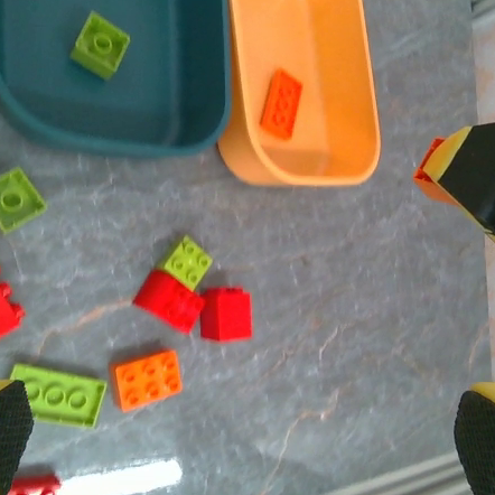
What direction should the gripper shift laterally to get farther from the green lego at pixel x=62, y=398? right
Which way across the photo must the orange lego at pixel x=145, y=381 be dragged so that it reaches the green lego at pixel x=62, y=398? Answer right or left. left
